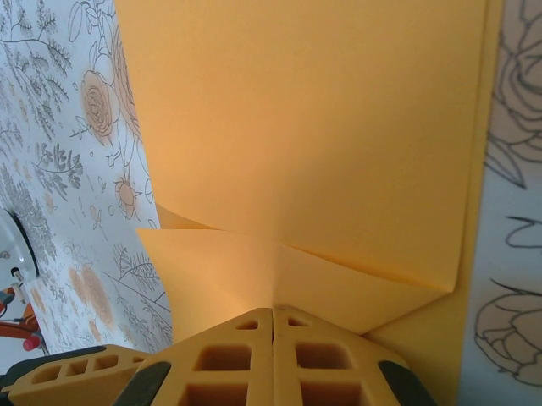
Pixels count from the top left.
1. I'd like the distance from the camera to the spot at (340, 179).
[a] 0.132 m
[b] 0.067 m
[b]
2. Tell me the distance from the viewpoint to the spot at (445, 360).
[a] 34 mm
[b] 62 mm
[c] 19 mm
[b]
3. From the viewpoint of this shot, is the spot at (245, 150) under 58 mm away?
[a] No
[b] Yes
[a]
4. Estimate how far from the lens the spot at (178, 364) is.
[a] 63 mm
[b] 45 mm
[a]
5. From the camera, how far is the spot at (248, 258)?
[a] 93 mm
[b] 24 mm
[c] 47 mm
[a]
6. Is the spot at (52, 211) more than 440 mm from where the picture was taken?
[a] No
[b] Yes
[a]
